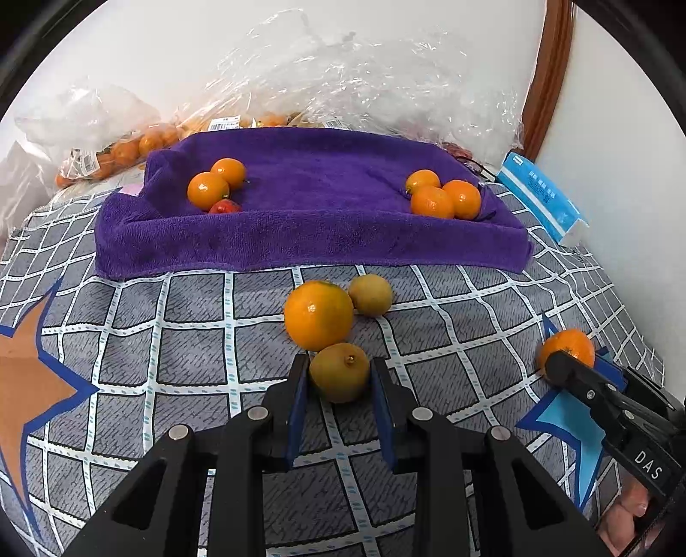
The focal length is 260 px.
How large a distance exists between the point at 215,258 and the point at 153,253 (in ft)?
0.138

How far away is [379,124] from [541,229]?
10.32 inches

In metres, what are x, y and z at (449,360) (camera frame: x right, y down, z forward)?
(0.064, 0.036, 0.139)

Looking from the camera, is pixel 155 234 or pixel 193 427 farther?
pixel 155 234

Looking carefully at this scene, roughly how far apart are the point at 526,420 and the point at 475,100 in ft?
1.717

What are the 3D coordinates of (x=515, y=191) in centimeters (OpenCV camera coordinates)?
(27.2, -16.3, 31.5)

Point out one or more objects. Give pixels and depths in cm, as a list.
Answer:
- small yellow-green fruit (340, 372): 10.2 cm
- small red fruit (224, 207): 16.2 cm
- purple towel-lined tray (300, 240): 15.5 cm

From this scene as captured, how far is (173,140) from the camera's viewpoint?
11.45 inches

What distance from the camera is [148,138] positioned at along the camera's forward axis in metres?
0.258

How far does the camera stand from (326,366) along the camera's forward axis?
103mm

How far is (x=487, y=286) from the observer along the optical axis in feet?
0.602

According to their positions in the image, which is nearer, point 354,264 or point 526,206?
point 354,264

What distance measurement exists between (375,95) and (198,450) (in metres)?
0.391

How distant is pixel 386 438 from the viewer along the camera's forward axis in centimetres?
7.3

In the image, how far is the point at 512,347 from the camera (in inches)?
5.89

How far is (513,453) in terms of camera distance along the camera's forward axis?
52 mm

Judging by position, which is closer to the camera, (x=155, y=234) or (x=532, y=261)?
(x=155, y=234)

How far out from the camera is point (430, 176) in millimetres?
237
